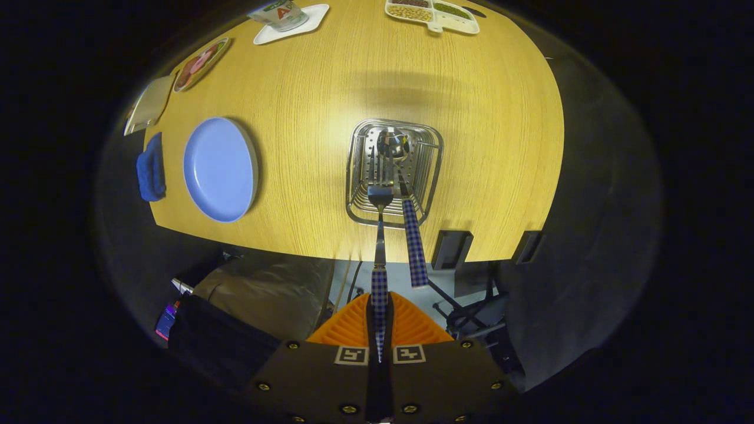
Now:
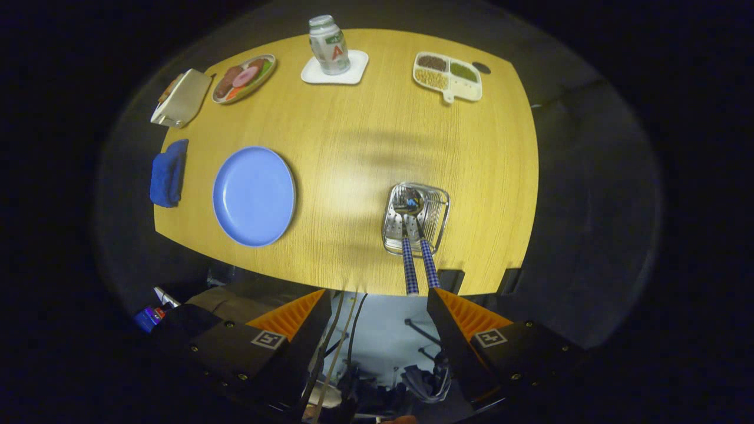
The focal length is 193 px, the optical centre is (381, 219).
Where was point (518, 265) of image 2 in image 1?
[539, 227]
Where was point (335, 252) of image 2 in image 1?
[313, 215]
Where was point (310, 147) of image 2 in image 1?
[267, 102]
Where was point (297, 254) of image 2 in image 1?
[274, 222]
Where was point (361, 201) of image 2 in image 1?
[332, 154]
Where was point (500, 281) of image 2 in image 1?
[517, 246]
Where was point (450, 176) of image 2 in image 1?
[449, 114]
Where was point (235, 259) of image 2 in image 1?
[224, 236]
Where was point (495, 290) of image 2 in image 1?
[509, 256]
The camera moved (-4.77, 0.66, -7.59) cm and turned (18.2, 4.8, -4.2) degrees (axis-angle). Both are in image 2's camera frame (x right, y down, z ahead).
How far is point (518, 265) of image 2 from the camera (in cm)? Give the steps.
In image 1: (539, 227)
Lens distortion: too large to triangulate
Estimated depth ≈ 36.5 cm
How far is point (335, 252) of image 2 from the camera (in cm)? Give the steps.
In image 1: (313, 215)
Lens distortion: small
With the camera's turn undone = (313, 215) rotated by (-18.2, -4.8, 4.2) degrees = (289, 273)
Shift in x = 289 - 335 = -46 px
Pixels from centre = 289 - 381 = -92 px
Depth = (focal length × move right - pixels from centre × move ahead) / shift = (193 × (-4.77) - (-92) × (-7.59)) / (-46) = (-920.61 - 698.28) / (-46) = -1618.89 / (-46) = 35.2 cm
